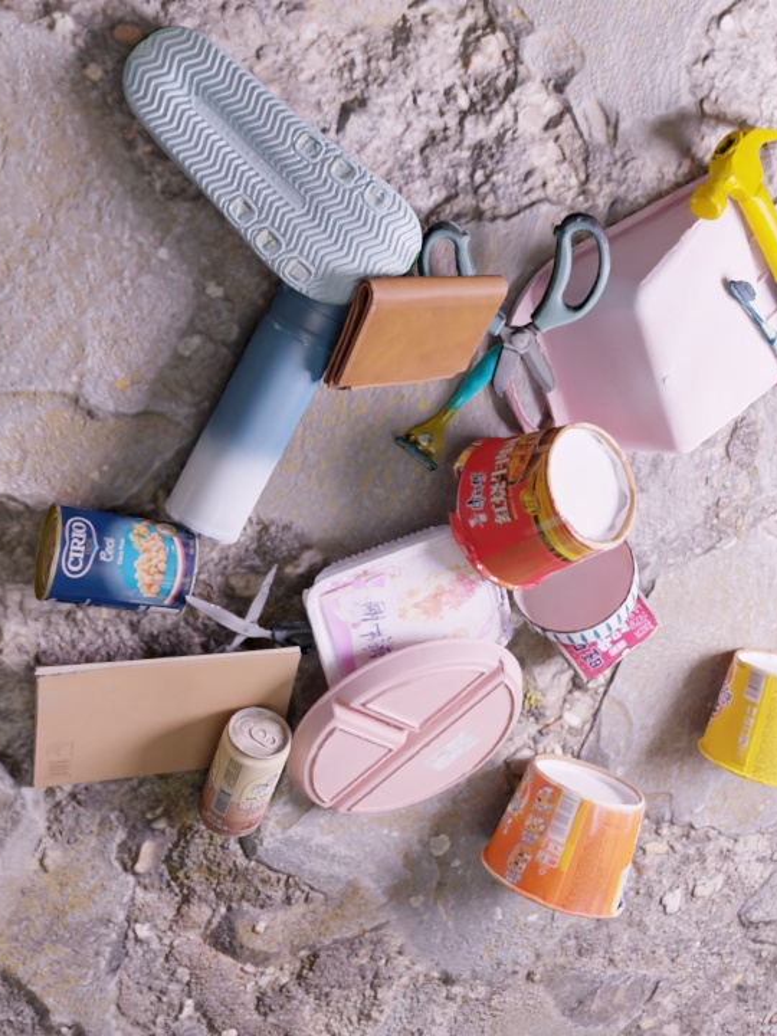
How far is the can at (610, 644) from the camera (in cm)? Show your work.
Edges: (568, 663), (652, 610)
Actual size across the view ≈ 9.5 cm
Size in the image = √((652 - 568)² + (663 - 610)²) = 99 px
Focal length ≈ 1320 px
Depth = focal length × actual size / size in the image = 1320 × 9.5 / 99 = 126.7 cm
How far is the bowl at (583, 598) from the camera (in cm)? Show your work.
Edges: (526, 620), (637, 567)
Actual size across the view ≈ 11.2 cm
Size in the image = √((637 - 526)² + (620 - 567)²) = 123 px
Depth = focal length × actual size / size in the image = 1320 × 11.2 / 123 = 120.2 cm
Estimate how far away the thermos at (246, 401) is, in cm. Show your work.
Edges: (316, 300), (194, 533)
Actual size across the view ≈ 20.7 cm
Size in the image = √((316 - 194)² + (533 - 300)²) = 263 px
Depth = focal length × actual size / size in the image = 1320 × 20.7 / 263 = 103.9 cm
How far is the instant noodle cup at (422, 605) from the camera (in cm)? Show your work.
Edges: (313, 639), (508, 593)
Actual size across the view ≈ 17.6 cm
Size in the image = √((508 - 313)² + (639 - 593)²) = 200 px
Depth = focal length × actual size / size in the image = 1320 × 17.6 / 200 = 116.2 cm
